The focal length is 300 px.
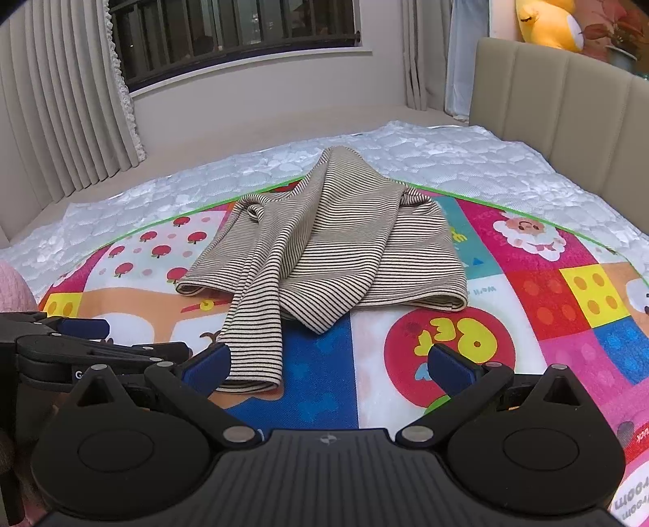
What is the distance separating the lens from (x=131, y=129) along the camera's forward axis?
1.146 metres

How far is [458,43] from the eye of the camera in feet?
3.700

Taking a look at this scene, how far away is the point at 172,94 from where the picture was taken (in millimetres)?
1181

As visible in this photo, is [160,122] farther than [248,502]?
Yes

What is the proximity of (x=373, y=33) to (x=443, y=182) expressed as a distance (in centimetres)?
134.5

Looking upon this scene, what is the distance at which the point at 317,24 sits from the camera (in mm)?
1213

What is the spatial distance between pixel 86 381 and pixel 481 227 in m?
0.456

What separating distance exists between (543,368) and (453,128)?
30.77 inches

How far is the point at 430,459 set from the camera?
1.87 inches

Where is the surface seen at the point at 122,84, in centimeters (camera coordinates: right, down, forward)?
(-100.3, -93.1, 100.1)

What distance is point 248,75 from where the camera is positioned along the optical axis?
4.095 feet

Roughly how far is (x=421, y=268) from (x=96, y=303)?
1.368 ft

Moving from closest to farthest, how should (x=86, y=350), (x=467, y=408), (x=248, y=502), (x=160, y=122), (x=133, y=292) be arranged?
(x=248, y=502) < (x=467, y=408) < (x=86, y=350) < (x=133, y=292) < (x=160, y=122)

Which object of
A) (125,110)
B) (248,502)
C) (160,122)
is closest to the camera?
(248,502)

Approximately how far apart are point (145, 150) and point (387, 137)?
131.4 centimetres

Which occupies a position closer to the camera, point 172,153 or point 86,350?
point 86,350

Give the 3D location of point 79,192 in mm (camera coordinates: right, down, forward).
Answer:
(-1324, -440, 1163)

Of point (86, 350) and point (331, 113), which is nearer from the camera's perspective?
point (86, 350)

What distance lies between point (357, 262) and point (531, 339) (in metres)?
0.202

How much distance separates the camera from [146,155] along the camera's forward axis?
1.293 meters

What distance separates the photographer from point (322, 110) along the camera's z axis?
58.17 inches

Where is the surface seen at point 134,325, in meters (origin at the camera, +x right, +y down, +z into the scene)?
(-0.224, 0.059, 0.295)

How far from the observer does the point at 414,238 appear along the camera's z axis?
362 millimetres
